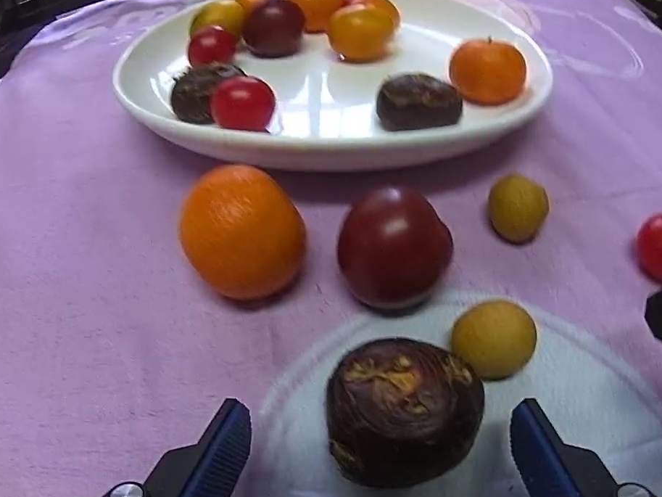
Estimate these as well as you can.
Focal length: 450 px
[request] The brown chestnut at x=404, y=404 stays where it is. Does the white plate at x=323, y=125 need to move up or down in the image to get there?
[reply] down
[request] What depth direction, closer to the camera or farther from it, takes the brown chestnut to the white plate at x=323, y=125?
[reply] farther
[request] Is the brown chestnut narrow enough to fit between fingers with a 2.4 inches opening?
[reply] yes
